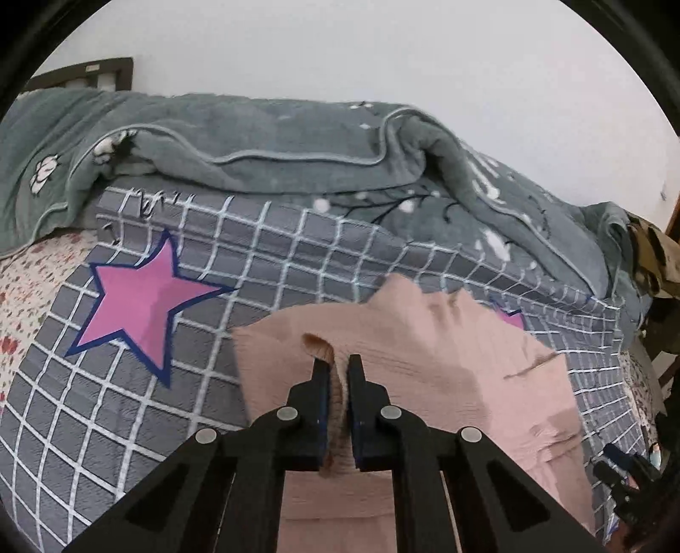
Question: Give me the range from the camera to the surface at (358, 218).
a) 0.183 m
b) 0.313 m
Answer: b)

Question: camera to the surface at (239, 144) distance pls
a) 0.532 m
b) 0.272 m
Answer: b)

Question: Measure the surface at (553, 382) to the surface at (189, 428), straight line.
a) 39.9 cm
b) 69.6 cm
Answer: a)

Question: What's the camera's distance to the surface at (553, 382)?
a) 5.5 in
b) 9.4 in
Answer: b)

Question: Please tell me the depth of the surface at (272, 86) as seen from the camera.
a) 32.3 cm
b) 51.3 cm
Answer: b)

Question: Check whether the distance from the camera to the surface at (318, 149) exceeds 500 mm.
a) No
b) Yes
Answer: a)

